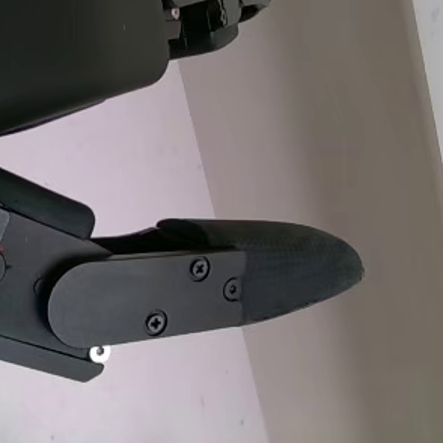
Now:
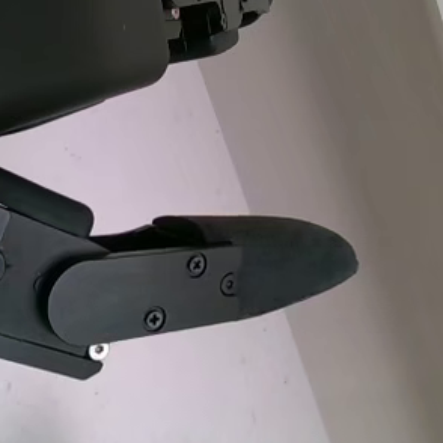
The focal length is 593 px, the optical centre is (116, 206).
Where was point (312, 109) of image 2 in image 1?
[293, 160]
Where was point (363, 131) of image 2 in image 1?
[340, 188]
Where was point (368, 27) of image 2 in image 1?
[354, 88]
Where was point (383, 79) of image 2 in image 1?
[364, 139]
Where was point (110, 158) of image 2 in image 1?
[89, 196]
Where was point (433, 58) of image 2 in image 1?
[414, 124]
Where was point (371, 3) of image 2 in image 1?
[359, 65]
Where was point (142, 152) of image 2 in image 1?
[121, 191]
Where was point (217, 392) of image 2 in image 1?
[173, 436]
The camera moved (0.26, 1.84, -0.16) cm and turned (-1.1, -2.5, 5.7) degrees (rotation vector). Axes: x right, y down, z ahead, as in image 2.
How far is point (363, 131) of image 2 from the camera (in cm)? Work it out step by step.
Match in image 1: (340, 188)
Lens distortion: small
Corrected for the turn = (340, 188) rotated by (1.1, 2.5, -5.7) degrees = (367, 152)
Parallax in y = 152 - 131 = 21 px
Pixels from centre = 152 - 206 = -54 px
Depth = (focal length * move down - pixels from centre * move ahead) / parallax = (593 * 1.84 - (-54) * (-0.16)) / 21 = (1091.12 - 8.64) / 21 = 1082.48 / 21 = 51.5 cm
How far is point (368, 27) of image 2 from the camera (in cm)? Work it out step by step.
Match in image 1: (354, 88)
Lens distortion: small
Corrected for the turn = (354, 88) rotated by (1.1, 2.5, -5.7) degrees = (372, 49)
Parallax in y = 49 - 27 = 22 px
Pixels from centre = 49 - 206 = -157 px
Depth = (focal length * move down - pixels from centre * move ahead) / parallax = (593 * 1.84 - (-157) * (-0.16)) / 22 = (1091.12 - 25.12) / 22 = 1066 / 22 = 48.5 cm
